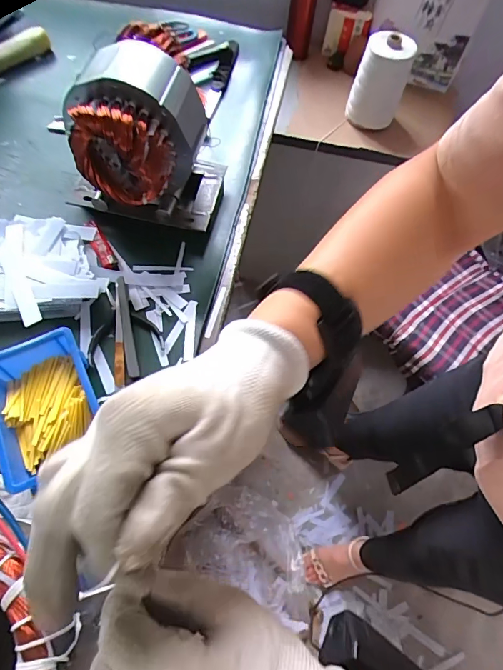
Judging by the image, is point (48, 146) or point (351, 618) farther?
point (48, 146)

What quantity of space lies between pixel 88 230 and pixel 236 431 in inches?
18.93

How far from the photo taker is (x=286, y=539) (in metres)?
0.909

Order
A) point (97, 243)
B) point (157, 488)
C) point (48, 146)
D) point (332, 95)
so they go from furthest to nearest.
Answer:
point (332, 95) > point (48, 146) > point (97, 243) > point (157, 488)

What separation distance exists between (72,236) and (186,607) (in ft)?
1.587

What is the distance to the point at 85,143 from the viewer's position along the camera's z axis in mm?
448

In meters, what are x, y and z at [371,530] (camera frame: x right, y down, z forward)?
(0.342, 0.555, 1.131)

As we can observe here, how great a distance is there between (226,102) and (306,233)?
554 millimetres

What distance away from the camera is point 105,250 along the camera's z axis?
0.539 m

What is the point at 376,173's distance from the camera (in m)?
1.049

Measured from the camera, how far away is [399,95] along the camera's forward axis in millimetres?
1028

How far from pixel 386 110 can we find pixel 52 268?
966mm

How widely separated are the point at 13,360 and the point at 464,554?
0.576 metres

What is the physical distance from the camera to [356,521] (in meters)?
1.167

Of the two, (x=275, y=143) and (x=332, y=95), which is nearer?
(x=275, y=143)

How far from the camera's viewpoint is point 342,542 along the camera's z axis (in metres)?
1.138

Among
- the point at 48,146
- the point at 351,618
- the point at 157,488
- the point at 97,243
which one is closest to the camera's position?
the point at 157,488

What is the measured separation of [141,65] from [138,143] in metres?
0.144

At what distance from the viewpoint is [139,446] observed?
15.0cm

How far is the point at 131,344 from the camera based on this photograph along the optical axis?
1.562 ft

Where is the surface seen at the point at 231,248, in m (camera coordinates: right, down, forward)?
(-0.028, -0.125, 0.572)

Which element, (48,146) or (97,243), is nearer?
(97,243)

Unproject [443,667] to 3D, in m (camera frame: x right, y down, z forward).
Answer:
(0.463, 0.803, 0.962)
